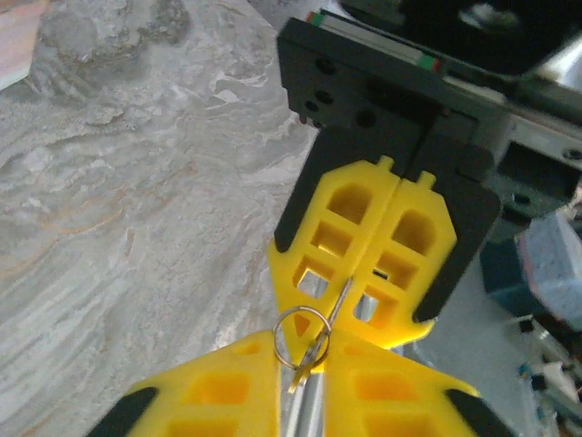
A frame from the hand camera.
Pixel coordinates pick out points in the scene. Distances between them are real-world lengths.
**How far would I have to move to get from the spot at <109, 58> to the spot at <346, 378> in a straight line? Roughly is fine. Say it as you would aloud.**
Thirty-nine centimetres.

**What's the 3D distance the spot at <236, 279> to the spot at <142, 299>? Roughly is fine. Say it as you would aloud.**
Nine centimetres.

**Please give distance of the spot at <455, 243> from the spot at <114, 74>. Roughly is fine. Say it as you would aloud.**
Thirty-seven centimetres.

**Which sits further from the lens, the spot at <455, 243> or the spot at <346, 378>?**
The spot at <455, 243>.

**Tell me the distance from the viewpoint to the spot at <142, 299>. Roughly is fine. Say it as you would aloud.**
Twenty-eight centimetres.

